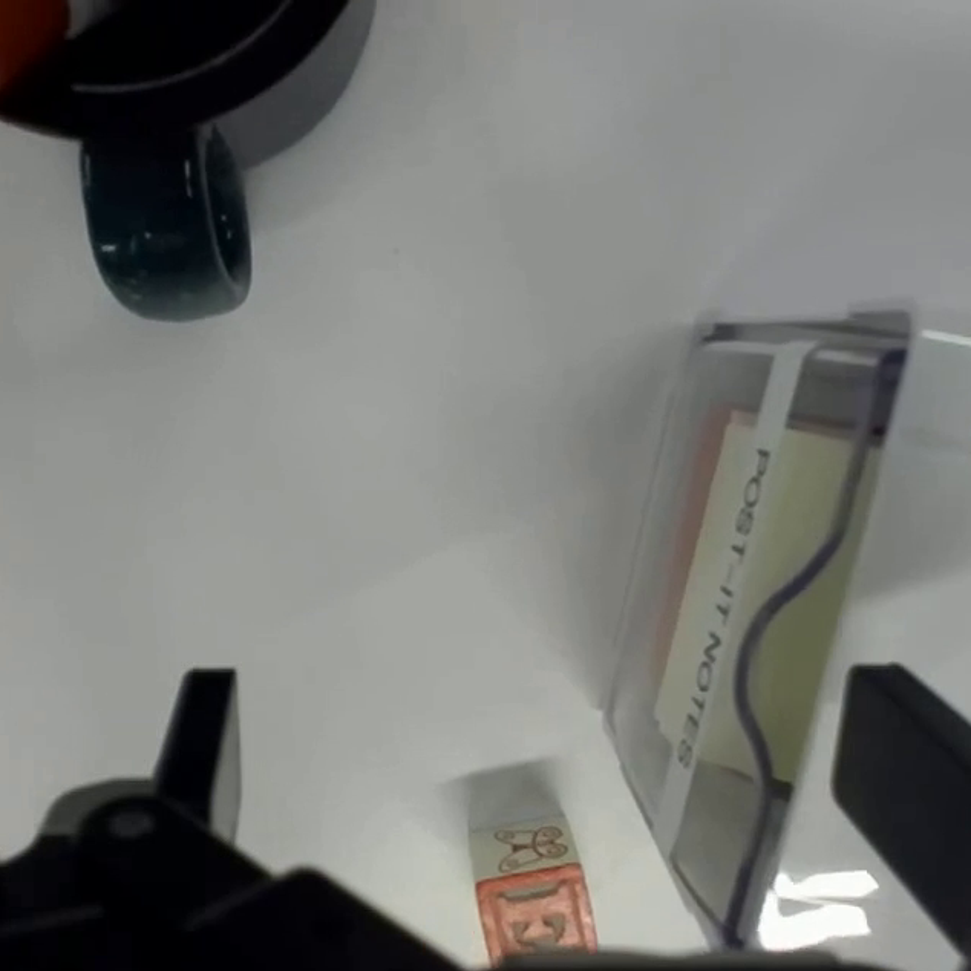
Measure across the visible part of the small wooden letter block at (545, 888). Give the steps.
True size: about 2.9 cm
Edges: (478, 900), (583, 882)
Size in the image = sqrt((583 - 478)^2 + (900 - 882)^2) = 107 px
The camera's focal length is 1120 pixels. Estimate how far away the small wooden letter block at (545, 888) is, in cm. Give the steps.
Depth = focal length * true size / size in the image = 1120 * 2.9 / 107 = 30.4 cm
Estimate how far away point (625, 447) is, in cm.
30.8
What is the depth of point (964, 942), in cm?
13.2
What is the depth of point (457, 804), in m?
0.34
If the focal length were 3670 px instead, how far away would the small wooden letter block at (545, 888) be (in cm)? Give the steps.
Depth = focal length * true size / size in the image = 3670 * 2.9 / 107 = 99.5 cm
